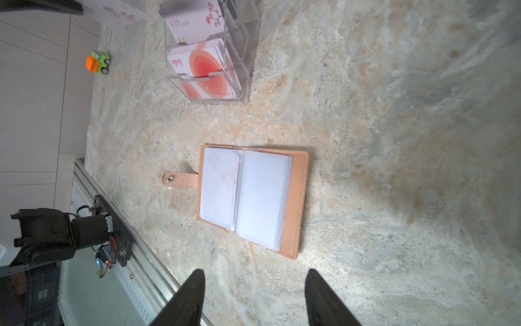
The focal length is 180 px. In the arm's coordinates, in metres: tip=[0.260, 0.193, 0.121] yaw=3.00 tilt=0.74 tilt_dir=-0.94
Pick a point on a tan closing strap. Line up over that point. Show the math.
Tan closing strap: at (174, 179)
Going straight down, the gripper lands at: (311, 229)
Offset right in the image ≈ -0.198 m
Offset up in the image ≈ 0.048 m
Image right, in the arm's axes = (cos(yaw), sin(yaw)) = (cos(3.00), sin(3.00)) = (-0.990, 0.141)
Image up, in the arm's axes = (-sin(yaw), cos(yaw)) = (-0.141, -0.990)
Move = offset right × image right + offset up × image up = -0.198 × (-0.990, 0.141) + 0.048 × (-0.141, -0.990) = (0.189, -0.075) m
Target = tip + move = (0.260, 0.193) + (0.189, -0.075) = (0.449, 0.118) m
Length of the move = √(0.189² + (-0.075)²) = 0.203 m
Lined up before the move (within 0.02 m)? 0.203 ≥ 0.02, so no
